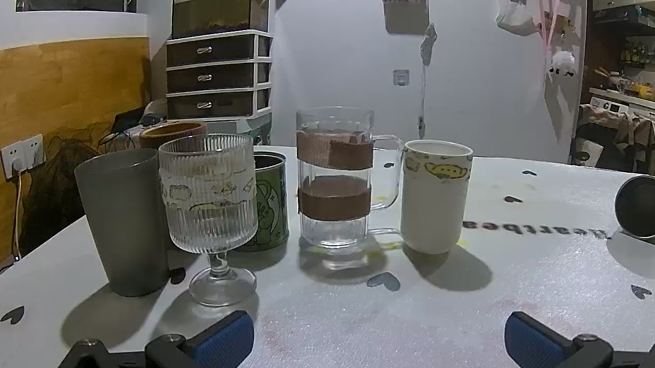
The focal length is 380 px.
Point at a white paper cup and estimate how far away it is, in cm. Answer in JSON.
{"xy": [435, 167], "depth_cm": 32.0}
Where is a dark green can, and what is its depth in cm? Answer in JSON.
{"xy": [276, 179], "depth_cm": 34.6}
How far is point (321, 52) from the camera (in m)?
1.23
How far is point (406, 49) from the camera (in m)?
1.21
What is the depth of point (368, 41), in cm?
120.3
